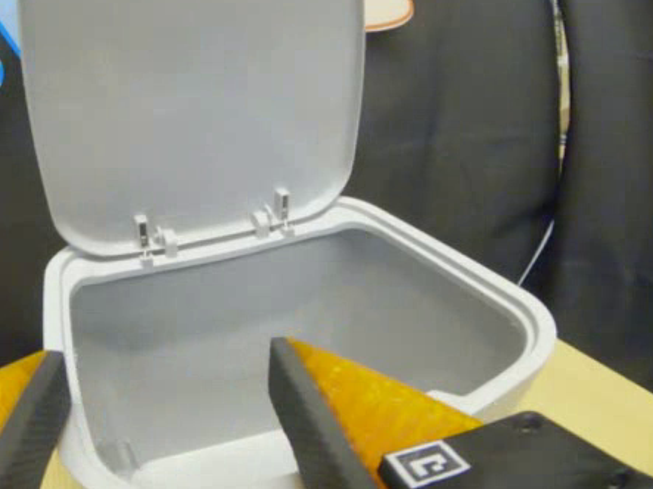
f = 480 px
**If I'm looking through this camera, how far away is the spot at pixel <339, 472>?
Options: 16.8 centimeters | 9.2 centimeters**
9.2 centimeters

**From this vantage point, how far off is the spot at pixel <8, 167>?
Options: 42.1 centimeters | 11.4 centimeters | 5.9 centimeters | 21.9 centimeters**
42.1 centimeters

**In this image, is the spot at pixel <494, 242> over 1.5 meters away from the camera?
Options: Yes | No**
No

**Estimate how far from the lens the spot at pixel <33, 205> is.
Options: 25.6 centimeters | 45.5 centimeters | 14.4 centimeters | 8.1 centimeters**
45.5 centimeters

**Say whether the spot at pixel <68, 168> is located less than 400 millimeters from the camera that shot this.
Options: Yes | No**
Yes

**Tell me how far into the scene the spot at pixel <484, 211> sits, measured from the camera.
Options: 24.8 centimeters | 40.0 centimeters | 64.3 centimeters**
64.3 centimeters

